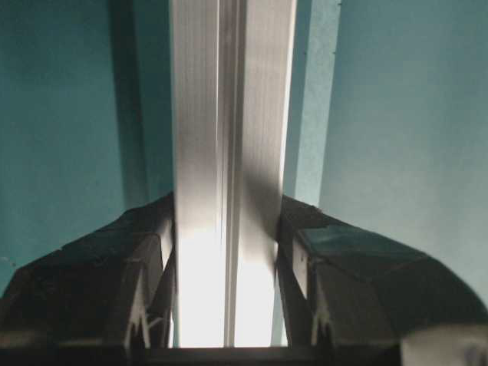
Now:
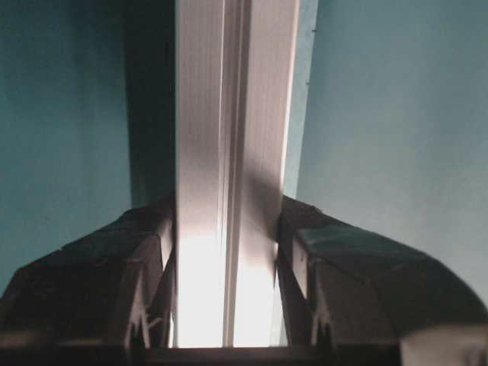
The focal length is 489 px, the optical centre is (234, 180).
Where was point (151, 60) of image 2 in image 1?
hidden
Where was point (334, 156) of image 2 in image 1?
[359, 120]
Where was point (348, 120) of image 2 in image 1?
[371, 87]
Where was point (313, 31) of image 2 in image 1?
[339, 4]
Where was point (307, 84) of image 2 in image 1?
[333, 53]
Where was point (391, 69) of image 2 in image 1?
[410, 38]
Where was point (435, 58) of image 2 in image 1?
[450, 27]
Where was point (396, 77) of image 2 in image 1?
[414, 45]
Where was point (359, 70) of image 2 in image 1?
[381, 40]
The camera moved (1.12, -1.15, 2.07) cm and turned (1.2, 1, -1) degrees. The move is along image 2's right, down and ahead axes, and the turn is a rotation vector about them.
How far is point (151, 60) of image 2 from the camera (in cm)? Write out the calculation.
In image 1: hidden, so can't triangulate
Depth by eye: about 18.2 cm
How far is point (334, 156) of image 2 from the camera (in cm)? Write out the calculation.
In image 1: (359, 120)
Lens distortion: small
With the camera's turn undone = (359, 120) rotated by (-1.2, -1, 1) degrees = (351, 133)
Parallax in y = 133 - 156 = -23 px
Pixels from centre = 133 - 180 = -47 px
Depth = (focal length * move down - pixels from centre * move ahead) / parallax = (489 * (-1.15) - (-47) * 2.07) / (-23) = (-562.35 - (-97.29)) / (-23) = -465.06 / (-23) = 20.2 cm
